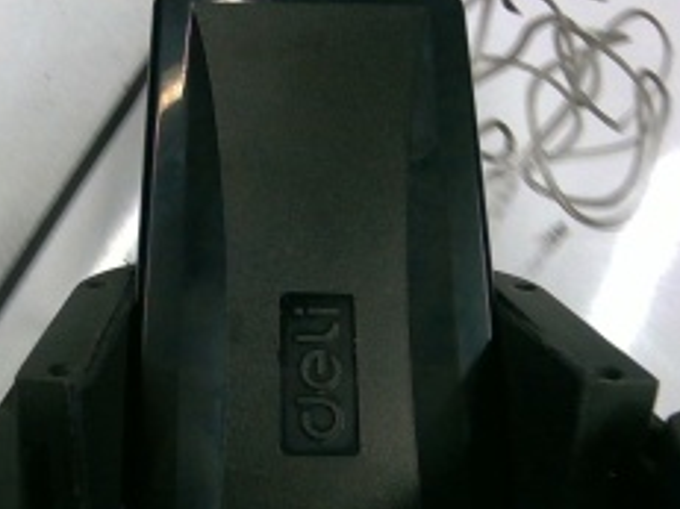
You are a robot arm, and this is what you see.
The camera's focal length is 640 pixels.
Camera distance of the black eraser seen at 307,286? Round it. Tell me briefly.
Roughly 8 centimeters.
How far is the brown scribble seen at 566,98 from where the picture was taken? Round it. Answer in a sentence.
The brown scribble seen at 566,98 sits about 13 centimeters away.
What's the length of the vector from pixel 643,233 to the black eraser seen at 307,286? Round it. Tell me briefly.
Looks like 8 centimeters.
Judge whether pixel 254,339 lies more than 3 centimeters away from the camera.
yes
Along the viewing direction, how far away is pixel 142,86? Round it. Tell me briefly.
Maybe 13 centimeters.
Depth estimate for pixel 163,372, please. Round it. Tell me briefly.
Looks like 7 centimeters.
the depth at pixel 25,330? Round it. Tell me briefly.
Close to 11 centimeters.
